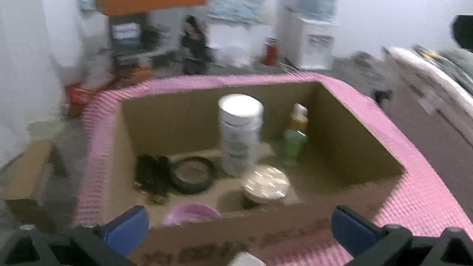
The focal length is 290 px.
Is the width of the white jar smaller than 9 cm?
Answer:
yes
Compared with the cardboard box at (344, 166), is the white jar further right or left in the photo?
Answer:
left
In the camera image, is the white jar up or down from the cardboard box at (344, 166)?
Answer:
up
